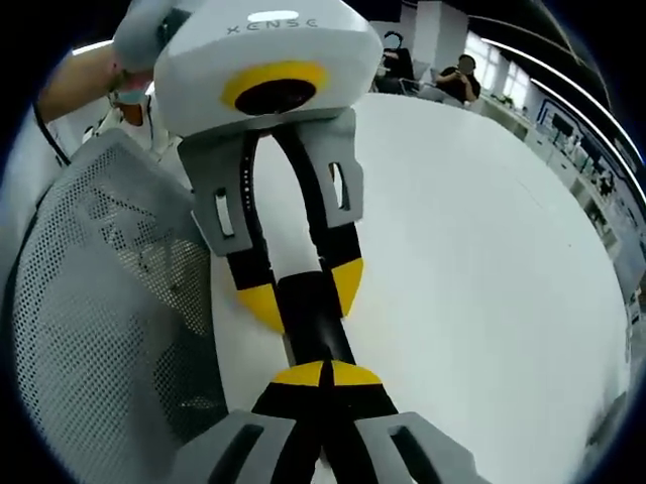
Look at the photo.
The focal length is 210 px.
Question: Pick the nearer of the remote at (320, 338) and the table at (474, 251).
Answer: remote

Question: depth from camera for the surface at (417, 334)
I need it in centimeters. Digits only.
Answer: 15

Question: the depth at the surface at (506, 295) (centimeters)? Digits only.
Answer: 17

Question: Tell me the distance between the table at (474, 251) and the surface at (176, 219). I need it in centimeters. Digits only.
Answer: 32

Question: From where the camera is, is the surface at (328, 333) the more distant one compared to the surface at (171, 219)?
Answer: no

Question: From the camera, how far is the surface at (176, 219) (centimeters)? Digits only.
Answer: 18

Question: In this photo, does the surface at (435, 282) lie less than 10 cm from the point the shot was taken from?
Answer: no

